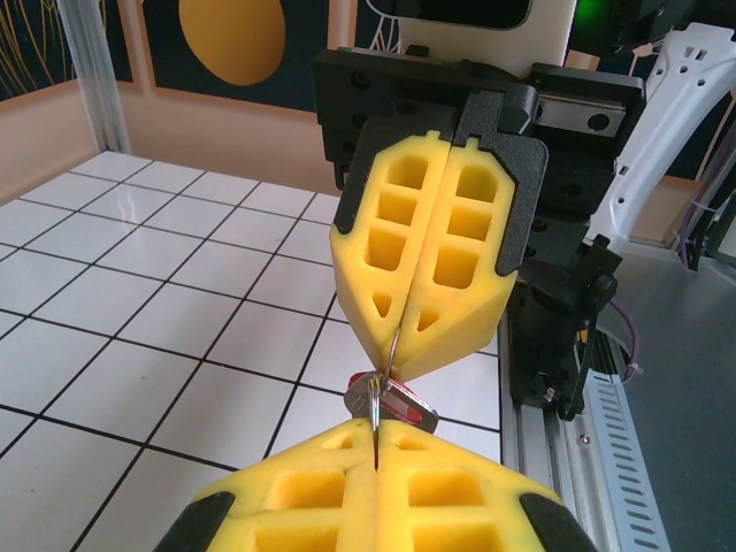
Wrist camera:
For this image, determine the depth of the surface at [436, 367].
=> roughly 126 mm
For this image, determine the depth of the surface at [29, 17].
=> roughly 669 mm
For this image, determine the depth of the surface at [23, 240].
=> roughly 580 mm
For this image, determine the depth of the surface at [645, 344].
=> roughly 547 mm
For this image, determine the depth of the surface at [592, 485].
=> roughly 392 mm
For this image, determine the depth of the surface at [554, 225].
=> roughly 165 mm
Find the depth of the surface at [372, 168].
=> roughly 127 mm
